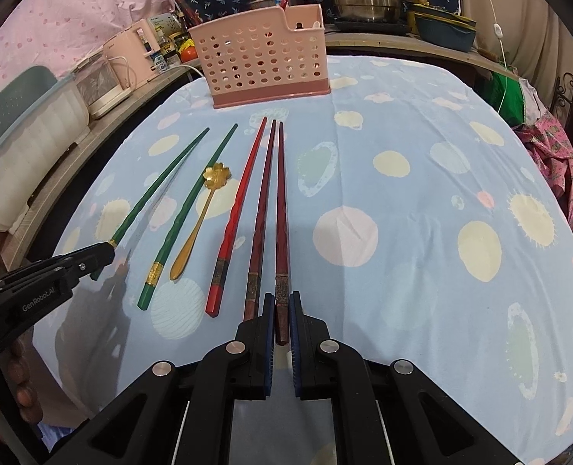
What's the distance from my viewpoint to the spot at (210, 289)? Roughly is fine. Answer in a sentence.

The spot at (210, 289) has a depth from the camera of 15 centimetres.

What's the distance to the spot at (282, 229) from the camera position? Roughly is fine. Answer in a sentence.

The camera sees the spot at (282, 229) at a depth of 17 centimetres.

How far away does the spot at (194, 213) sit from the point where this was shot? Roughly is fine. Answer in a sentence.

The spot at (194, 213) has a depth from the camera of 20 centimetres.

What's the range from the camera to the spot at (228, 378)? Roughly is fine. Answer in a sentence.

The distance between the lens and the spot at (228, 378) is 6 centimetres.

